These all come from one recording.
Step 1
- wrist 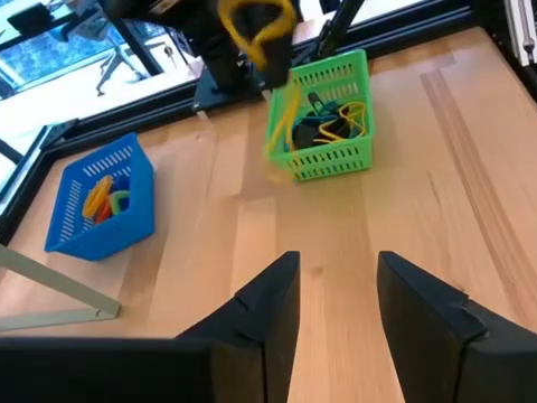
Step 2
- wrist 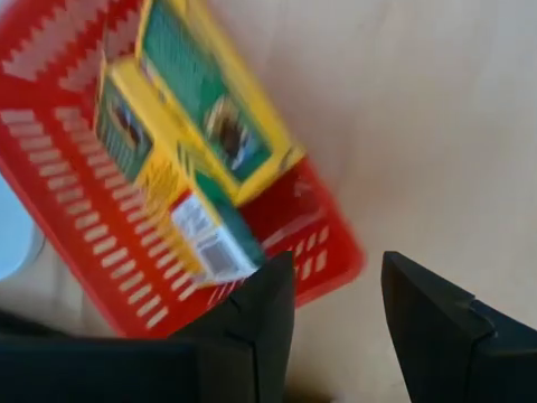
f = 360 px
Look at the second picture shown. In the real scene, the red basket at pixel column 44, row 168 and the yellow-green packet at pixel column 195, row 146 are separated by 8.5 centimetres, point to point.
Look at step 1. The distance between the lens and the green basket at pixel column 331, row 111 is 42.3 centimetres.
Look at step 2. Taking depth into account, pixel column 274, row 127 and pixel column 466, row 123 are 9.7 centimetres apart.
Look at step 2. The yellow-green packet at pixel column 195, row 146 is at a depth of 13.3 centimetres.
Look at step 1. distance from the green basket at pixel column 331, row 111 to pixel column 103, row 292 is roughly 33.6 centimetres
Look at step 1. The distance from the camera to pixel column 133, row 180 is 45.3 centimetres.
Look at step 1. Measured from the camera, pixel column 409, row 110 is 40.6 centimetres away.
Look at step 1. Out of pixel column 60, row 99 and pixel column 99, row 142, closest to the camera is pixel column 99, row 142.
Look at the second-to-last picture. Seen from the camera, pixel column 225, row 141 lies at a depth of 51.2 centimetres.
